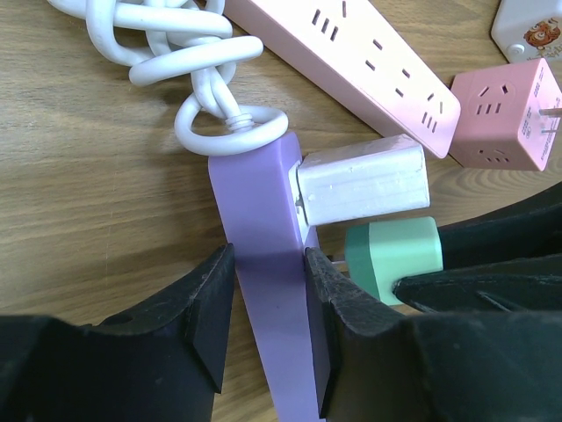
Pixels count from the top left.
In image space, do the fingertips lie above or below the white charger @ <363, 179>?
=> Below.
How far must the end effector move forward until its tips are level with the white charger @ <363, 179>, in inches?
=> 0.9in.
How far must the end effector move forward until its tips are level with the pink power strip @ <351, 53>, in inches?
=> 3.8in.
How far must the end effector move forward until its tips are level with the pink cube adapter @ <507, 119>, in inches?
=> 4.4in.
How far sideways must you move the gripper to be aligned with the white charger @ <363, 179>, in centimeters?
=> 4.0cm to the right.
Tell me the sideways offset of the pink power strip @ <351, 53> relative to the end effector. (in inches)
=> 1.6in to the right.
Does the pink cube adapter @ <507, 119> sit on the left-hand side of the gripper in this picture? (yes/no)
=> No.
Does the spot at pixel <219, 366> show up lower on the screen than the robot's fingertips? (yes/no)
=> Yes.
